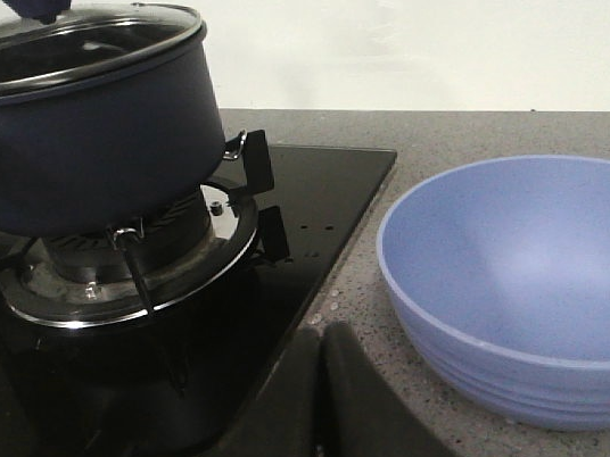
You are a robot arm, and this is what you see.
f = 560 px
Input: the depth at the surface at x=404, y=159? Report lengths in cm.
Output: roughly 47.3 centimetres
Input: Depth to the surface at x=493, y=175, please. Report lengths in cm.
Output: roughly 29.1 centimetres
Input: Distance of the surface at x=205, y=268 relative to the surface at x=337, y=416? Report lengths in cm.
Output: roughly 28.3 centimetres
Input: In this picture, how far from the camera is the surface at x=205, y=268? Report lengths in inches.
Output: roughly 14.1 inches
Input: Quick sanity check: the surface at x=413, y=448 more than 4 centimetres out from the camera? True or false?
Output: true
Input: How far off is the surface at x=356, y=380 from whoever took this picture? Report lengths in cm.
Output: roughly 8.9 centimetres
